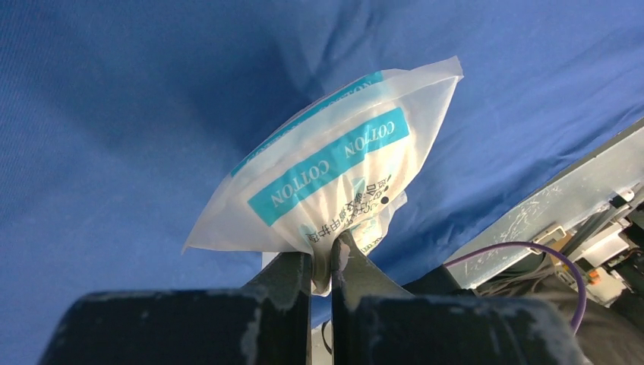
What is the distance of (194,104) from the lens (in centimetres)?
13.2

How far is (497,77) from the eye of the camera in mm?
209

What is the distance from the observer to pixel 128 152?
136 millimetres

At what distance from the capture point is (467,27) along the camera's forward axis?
0.17 m

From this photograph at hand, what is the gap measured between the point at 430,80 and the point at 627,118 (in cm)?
39.5

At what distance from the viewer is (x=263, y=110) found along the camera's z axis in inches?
5.90

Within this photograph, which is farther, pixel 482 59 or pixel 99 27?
pixel 482 59

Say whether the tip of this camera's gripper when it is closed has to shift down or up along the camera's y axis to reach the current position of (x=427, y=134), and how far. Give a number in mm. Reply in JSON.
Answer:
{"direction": "up", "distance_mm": 36}

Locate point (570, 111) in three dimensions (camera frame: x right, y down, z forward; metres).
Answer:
(0.224, -0.066, 0.299)

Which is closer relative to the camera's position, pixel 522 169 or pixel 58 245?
pixel 58 245

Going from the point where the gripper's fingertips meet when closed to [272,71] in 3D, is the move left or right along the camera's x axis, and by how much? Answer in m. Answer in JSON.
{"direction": "left", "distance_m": 0.021}

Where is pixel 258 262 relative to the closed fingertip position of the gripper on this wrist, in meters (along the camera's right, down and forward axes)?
(-0.051, 0.042, 0.103)

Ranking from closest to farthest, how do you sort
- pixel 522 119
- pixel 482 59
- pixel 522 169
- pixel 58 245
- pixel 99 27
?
pixel 99 27 → pixel 58 245 → pixel 482 59 → pixel 522 119 → pixel 522 169

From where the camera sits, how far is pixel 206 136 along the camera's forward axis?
0.15 m

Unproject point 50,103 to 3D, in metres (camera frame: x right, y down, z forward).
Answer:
(-0.093, -0.027, 0.109)

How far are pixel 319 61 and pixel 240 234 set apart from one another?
0.08m

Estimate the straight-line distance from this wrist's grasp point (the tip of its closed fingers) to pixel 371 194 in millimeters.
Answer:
43

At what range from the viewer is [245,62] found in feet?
0.42

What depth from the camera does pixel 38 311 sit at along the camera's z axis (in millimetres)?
181

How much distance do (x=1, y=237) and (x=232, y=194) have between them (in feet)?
0.38

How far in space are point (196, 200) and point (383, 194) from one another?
106mm

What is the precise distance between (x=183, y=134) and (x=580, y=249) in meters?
1.20

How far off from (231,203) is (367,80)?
0.196 feet

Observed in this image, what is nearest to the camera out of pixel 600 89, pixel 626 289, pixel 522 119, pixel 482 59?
pixel 482 59

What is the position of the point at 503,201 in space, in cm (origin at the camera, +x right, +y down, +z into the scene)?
(19.4, 1.9, 35.7)

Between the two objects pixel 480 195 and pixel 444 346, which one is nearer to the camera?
pixel 444 346

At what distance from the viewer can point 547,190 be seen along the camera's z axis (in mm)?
460
